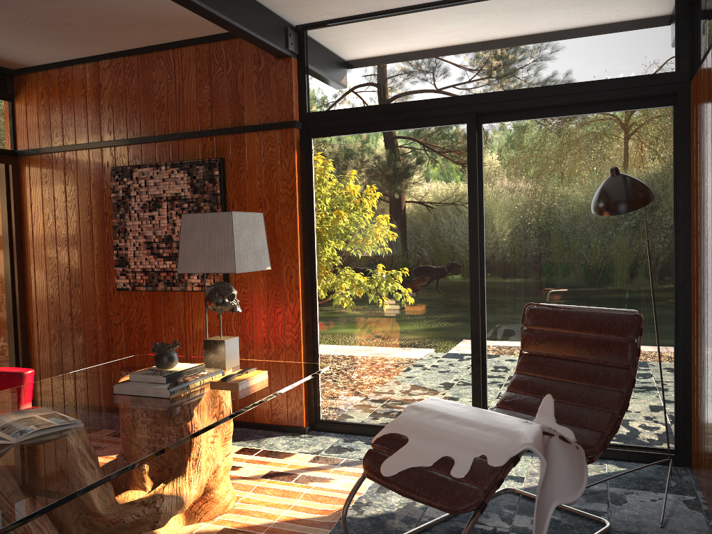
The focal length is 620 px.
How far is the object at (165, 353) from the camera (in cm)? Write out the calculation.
Edges: (152, 345), (180, 345)
Physical size ≈ 11.6 cm
Size in the image = 180 - 152 = 28 px
Distance = focal length * physical size / size in the image = 620 * 11.6 / 28 = 256.9 cm
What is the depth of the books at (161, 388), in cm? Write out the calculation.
Edges: (113, 387), (222, 374)
Physical size ≈ 45.8 cm
Size in the image = sqrt((222 - 113)^2 + (387 - 374)^2) = 110 px
Distance = focal length * physical size / size in the image = 620 * 45.8 / 110 = 258.1 cm
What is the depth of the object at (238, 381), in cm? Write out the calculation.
Edges: (215, 389), (265, 370)
Physical size ≈ 22.6 cm
Size in the image = sqrt((265 - 215)^2 + (389 - 370)^2) = 53 px
Distance = focal length * physical size / size in the image = 620 * 22.6 / 53 = 264.4 cm
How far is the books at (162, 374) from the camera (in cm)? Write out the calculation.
Edges: (129, 379), (205, 368)
Physical size ≈ 32.1 cm
Size in the image = sqrt((205 - 129)^2 + (379 - 368)^2) = 77 px
Distance = focal length * physical size / size in the image = 620 * 32.1 / 77 = 258.5 cm
